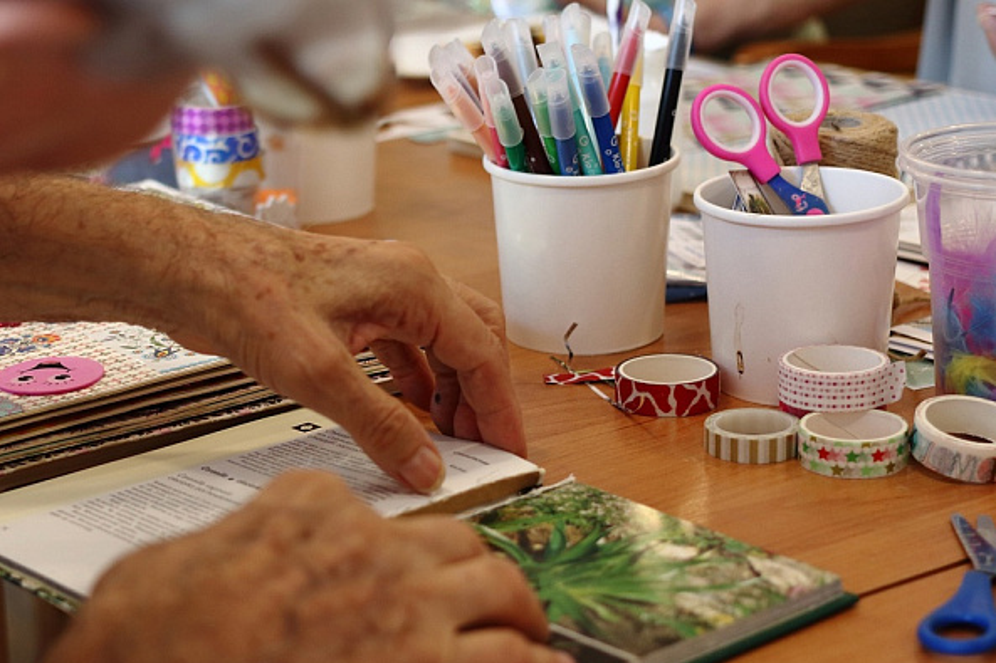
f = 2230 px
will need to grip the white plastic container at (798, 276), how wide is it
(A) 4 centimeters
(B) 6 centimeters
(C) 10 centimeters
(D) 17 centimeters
C
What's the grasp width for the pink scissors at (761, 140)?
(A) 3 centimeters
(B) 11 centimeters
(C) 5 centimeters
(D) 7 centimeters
D
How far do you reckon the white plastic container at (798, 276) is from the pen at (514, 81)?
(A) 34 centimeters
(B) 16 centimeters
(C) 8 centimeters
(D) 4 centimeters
B
